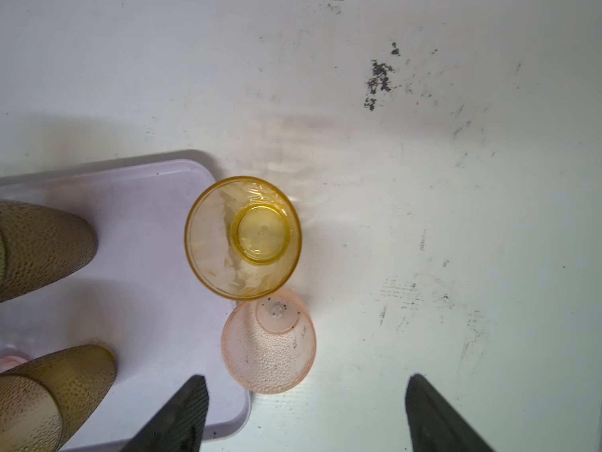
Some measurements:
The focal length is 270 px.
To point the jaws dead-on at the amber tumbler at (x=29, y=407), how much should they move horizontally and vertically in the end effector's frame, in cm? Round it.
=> You'd move 21 cm left and 11 cm down.
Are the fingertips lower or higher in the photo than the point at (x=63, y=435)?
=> The fingertips are higher in the photo.
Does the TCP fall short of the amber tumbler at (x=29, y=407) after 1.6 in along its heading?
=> yep
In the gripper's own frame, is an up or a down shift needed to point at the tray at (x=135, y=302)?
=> Move down.
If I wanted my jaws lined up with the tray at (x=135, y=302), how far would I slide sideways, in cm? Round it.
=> 18 cm left, approximately.
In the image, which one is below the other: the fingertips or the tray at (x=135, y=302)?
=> In the image, the fingertips are below the tray at (x=135, y=302).
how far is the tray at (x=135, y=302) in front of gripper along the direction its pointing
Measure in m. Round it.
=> Roughly 0.16 m.
